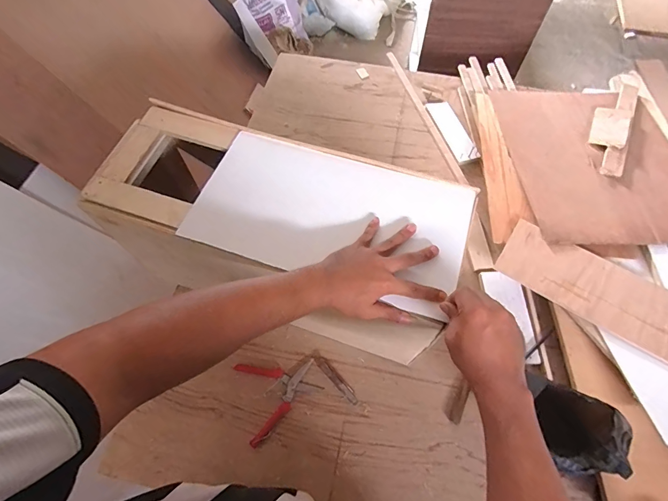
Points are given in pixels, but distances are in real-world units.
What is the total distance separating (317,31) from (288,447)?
2.523 metres

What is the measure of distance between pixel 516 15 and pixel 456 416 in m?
1.616

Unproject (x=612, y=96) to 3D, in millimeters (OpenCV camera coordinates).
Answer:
(798, -442, 1056)

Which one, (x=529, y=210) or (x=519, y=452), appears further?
(x=529, y=210)

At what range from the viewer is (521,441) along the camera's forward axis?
0.350m

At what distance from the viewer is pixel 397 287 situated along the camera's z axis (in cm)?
48.4

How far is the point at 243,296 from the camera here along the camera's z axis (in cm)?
39.6

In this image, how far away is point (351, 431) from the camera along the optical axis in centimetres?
70.3

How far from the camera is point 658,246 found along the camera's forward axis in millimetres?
793

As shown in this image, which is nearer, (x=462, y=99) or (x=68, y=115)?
(x=462, y=99)

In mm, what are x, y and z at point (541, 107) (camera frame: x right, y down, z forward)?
(586, -405, 1040)

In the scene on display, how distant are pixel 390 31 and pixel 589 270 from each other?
7.407 feet

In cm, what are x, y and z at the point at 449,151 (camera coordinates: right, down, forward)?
(31.5, -27.0, 100.5)

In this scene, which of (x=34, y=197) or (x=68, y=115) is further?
(x=68, y=115)

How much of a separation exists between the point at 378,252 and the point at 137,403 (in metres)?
0.334

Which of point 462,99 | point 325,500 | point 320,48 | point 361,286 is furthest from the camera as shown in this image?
point 320,48

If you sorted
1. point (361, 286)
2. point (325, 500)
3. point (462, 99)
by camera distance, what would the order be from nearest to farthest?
point (361, 286) < point (325, 500) < point (462, 99)

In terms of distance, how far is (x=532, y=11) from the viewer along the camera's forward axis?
4.924 feet

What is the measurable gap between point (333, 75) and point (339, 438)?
3.314 feet

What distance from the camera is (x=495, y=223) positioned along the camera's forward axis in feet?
2.766

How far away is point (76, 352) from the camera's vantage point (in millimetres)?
295

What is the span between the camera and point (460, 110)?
1059mm

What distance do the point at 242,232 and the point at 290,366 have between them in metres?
0.338
